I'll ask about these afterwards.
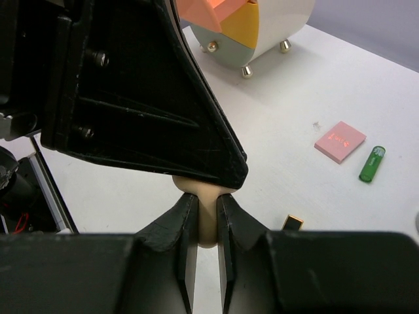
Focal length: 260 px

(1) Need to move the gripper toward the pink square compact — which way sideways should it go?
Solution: Right
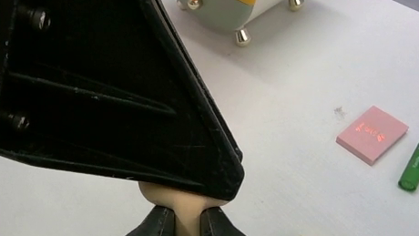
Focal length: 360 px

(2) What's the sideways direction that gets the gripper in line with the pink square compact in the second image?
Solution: Right
